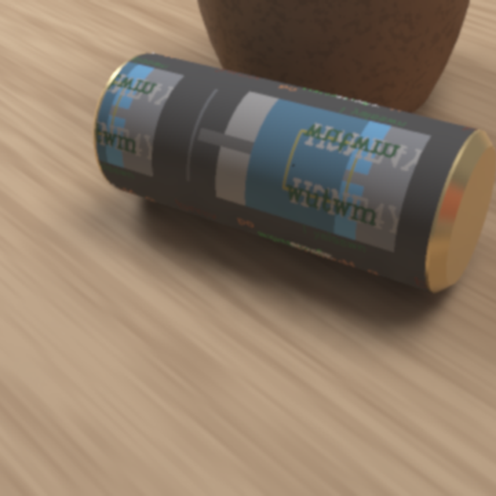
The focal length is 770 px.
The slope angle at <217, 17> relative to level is 83°.
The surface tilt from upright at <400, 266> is 13°.
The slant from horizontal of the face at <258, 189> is 74°.
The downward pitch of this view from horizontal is 41°.
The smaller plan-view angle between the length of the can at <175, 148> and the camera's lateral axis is 32°.
